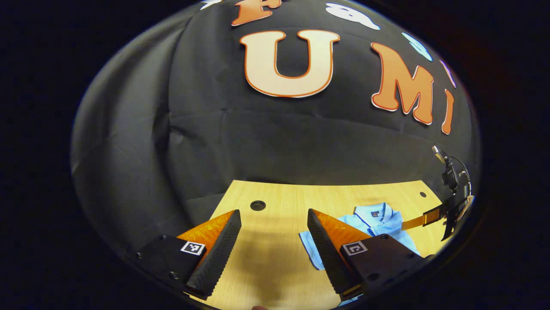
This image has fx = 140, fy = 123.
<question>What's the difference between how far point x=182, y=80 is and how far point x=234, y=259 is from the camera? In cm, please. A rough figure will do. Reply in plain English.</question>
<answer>About 10 cm.</answer>
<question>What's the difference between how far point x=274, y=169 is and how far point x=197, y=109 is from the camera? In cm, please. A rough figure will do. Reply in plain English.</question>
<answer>About 13 cm.</answer>
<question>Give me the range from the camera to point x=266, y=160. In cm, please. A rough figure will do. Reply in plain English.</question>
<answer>Depth: 53 cm.</answer>
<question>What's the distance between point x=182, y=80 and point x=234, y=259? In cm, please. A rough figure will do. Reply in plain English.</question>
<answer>About 66 cm, straight-line.</answer>
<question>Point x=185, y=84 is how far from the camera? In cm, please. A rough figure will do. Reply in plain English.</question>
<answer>I'd say 35 cm.</answer>
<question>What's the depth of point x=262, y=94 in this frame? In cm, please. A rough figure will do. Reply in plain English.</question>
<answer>Maybe 41 cm.</answer>
